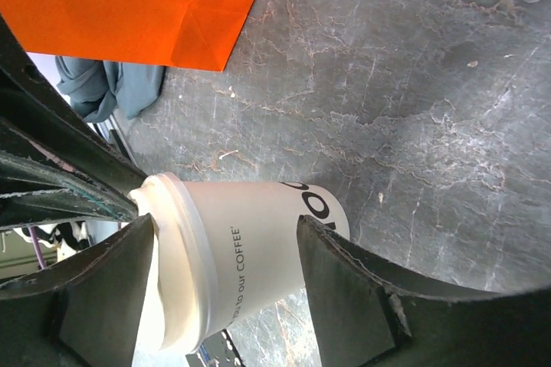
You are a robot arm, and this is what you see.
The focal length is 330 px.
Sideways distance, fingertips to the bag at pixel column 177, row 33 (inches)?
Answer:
Left: 1.5 inches.
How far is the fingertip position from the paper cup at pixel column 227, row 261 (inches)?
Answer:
0.7 inches.
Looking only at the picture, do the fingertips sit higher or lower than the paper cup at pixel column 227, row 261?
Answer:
Higher.
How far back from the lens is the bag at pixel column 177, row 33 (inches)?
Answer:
9.9 inches.
